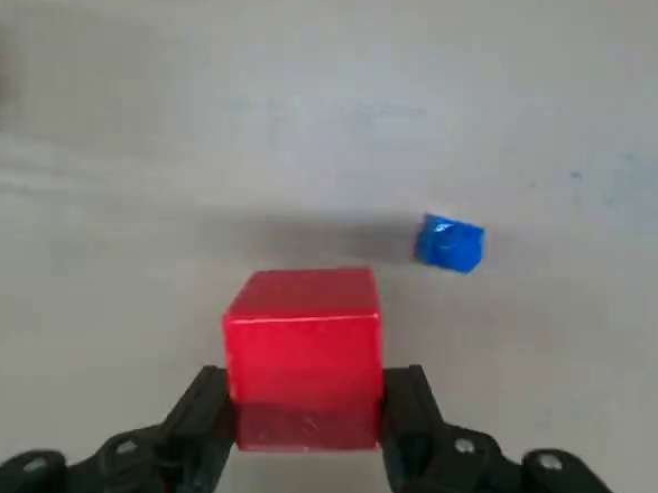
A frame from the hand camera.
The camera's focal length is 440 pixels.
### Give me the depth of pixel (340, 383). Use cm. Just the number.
12.2

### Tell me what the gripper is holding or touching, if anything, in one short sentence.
The gripper is holding a red block between its fingers.

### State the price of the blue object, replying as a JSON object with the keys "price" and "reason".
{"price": null, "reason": "The price can't be told from the photo."}

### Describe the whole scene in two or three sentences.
A black two-fingered gripper reaches in from the bottom of the view, with a glossy red block between its fingers. A shiny blue block-like object lies on a pale, greyish surface beyond it. The surface has some soft shadows and a few faint bluish marks.

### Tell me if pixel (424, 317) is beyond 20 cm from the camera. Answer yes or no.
Yes

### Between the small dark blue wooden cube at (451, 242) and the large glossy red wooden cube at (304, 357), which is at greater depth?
small dark blue wooden cube

